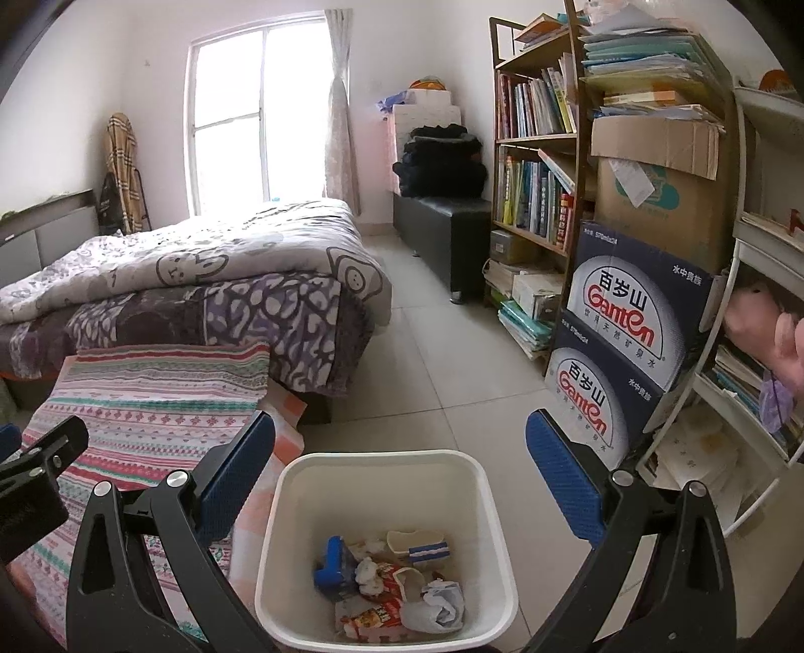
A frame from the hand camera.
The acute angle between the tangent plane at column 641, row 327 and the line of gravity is 1°.
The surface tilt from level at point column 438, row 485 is 83°.
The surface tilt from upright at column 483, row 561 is 1°.
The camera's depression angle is 29°.
